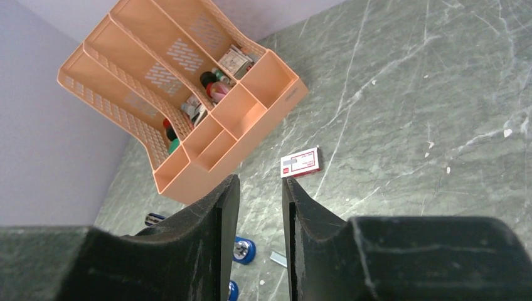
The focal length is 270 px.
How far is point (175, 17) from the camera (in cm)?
61.5
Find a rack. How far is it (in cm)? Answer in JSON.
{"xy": [159, 41], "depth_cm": 63.1}
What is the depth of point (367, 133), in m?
0.41
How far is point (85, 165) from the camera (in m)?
0.78
